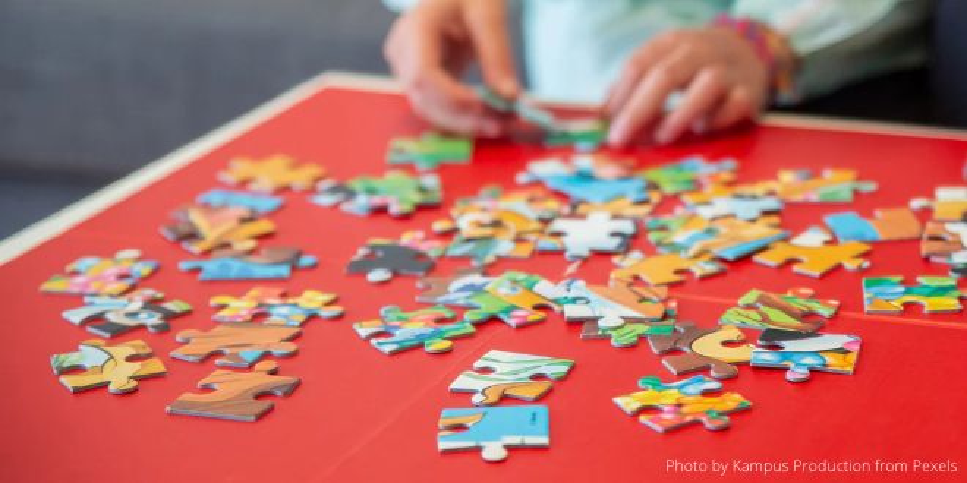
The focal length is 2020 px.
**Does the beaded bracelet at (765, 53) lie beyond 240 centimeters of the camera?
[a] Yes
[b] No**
b

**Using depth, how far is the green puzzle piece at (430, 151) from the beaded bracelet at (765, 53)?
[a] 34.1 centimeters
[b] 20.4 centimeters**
b

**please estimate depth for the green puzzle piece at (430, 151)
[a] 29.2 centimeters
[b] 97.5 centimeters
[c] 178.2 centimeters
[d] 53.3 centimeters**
b

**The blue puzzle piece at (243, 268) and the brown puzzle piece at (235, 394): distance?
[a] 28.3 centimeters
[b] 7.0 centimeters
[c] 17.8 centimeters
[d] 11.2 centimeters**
d

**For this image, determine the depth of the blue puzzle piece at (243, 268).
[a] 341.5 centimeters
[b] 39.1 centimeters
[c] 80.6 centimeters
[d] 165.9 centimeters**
c

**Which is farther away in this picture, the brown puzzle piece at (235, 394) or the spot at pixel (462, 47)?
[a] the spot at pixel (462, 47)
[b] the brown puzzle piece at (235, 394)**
a

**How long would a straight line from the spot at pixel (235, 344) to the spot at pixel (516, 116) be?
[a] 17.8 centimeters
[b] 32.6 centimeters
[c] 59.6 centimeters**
b

